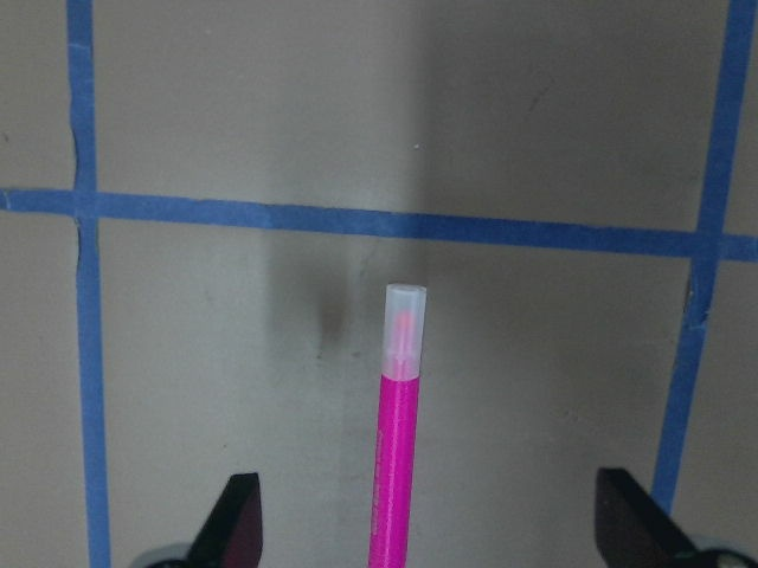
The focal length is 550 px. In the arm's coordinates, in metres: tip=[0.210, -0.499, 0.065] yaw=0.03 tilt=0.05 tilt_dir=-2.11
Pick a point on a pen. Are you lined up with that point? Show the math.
Pen: at (397, 450)
Going straight down, the gripper lands at: (418, 406)
Error right in the image ≈ -0.009 m
Error up in the image ≈ -0.017 m
Image right, in the arm's axes = (cos(yaw), sin(yaw)) = (cos(0.03), sin(0.03)) = (1.000, 0.030)
Image up, in the arm's axes = (-sin(yaw), cos(yaw)) = (-0.030, 1.000)
Move = error right × image right + error up × image up = -0.009 × (1.000, 0.030) + (-0.017) × (-0.030, 1.000) = (-0.008, -0.017) m
New position = tip + move = (0.210, -0.499) + (-0.008, -0.017) = (0.202, -0.516) m
Length of the move = √((-0.008)² + (-0.017)²) = 0.019 m
Lined up (within 0.02 m)? 0.019 < 0.02, so yes
